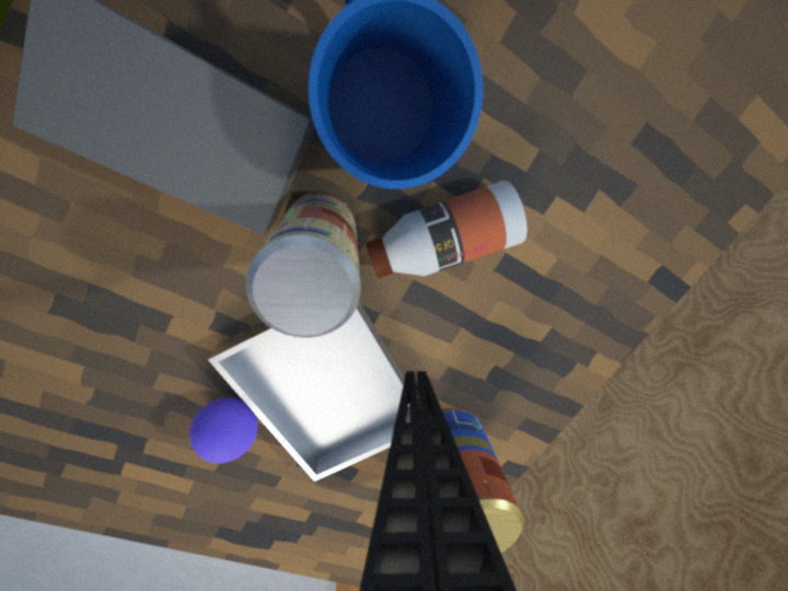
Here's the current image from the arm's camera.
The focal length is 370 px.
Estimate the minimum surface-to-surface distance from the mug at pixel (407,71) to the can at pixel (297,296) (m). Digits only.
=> 0.027
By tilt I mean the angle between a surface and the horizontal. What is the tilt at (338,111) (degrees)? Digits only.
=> 0
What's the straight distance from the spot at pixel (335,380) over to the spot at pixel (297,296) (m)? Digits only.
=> 0.194
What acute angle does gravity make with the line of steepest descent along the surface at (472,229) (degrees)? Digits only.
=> 77
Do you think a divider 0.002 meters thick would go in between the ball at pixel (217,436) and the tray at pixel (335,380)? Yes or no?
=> yes
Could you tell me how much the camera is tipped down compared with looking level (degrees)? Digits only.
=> 65
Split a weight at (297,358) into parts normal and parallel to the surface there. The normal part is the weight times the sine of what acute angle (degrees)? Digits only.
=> 90
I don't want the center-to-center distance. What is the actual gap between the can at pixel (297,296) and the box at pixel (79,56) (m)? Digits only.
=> 0.006
